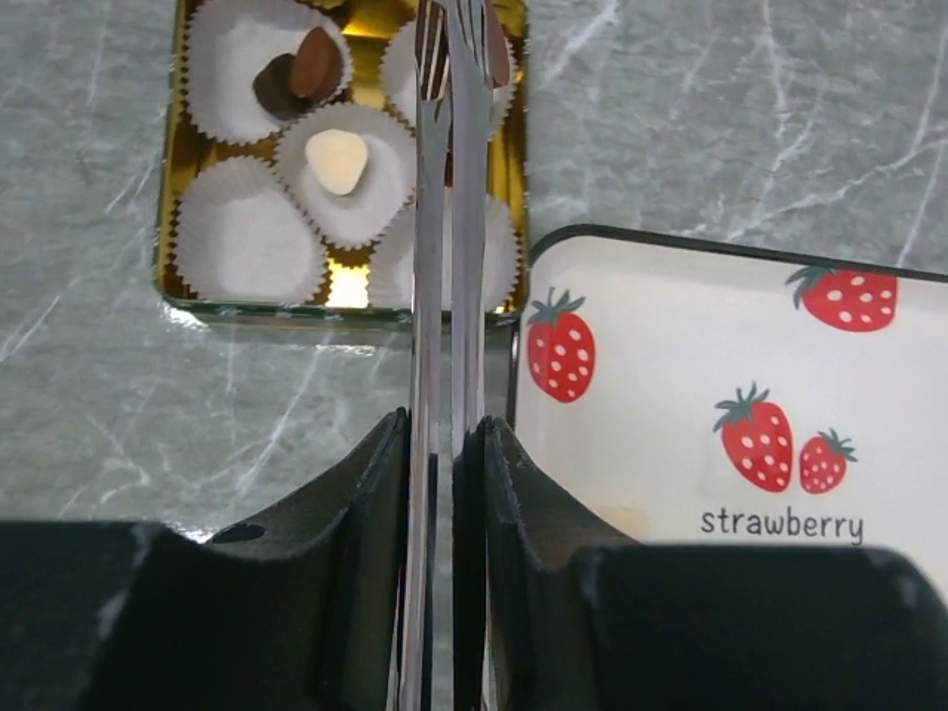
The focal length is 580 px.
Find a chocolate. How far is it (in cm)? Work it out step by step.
Position in the image: (304, 71)
Edge pixels: (303, 96), (332, 39)
Span in pixels = √((332 - 303)² + (96 - 39)²) = 64 px
Physical span ≈ 3.4 cm
Distance = focal length × physical span / span in pixels = 580 × 3.4 / 64 = 30.8 cm
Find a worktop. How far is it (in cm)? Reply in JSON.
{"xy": [711, 119], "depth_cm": 36.8}
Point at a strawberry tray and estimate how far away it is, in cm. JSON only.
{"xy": [665, 341], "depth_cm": 34.2}
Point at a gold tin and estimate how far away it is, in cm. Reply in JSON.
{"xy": [344, 285], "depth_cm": 28.9}
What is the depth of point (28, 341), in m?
0.29
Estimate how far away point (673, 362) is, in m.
0.34
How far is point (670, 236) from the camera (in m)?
0.34
